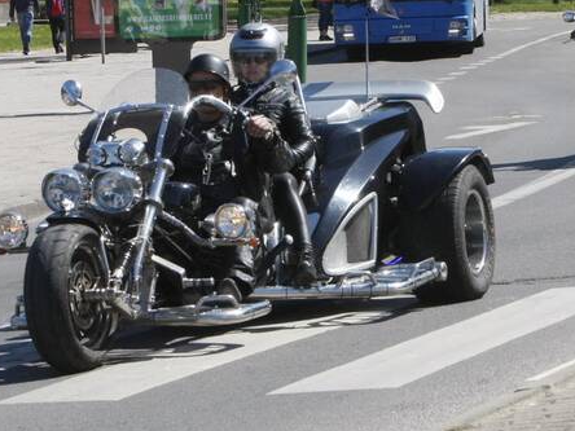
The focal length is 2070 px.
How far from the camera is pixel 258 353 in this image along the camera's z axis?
8929 millimetres

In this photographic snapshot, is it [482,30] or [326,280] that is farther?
[482,30]

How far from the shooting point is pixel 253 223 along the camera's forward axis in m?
8.78

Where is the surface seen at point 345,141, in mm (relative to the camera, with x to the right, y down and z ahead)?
(273, -350, 9820)

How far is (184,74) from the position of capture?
9.38m

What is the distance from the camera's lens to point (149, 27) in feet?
82.4

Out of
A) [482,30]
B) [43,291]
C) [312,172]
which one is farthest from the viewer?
[482,30]

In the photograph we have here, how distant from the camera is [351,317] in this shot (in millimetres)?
9929

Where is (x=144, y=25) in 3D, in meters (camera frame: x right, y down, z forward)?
(-1.73, -2.30, 25.12)

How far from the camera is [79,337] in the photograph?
840cm

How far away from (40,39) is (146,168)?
4559 centimetres

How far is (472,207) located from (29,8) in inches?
1443

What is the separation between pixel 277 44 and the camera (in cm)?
955

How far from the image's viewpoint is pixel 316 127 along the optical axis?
9889 millimetres

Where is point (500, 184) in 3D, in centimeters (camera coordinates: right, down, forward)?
(170, -25, 1650)

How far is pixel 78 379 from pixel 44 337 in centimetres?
28

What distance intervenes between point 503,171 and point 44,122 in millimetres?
8792

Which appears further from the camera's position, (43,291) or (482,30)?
(482,30)

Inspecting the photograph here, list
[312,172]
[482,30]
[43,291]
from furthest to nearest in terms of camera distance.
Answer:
[482,30]
[312,172]
[43,291]

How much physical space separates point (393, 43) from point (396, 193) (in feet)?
104

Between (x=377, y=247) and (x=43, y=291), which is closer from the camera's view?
(x=43, y=291)

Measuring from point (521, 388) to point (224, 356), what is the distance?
2255 mm

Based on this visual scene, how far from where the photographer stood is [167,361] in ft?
29.1
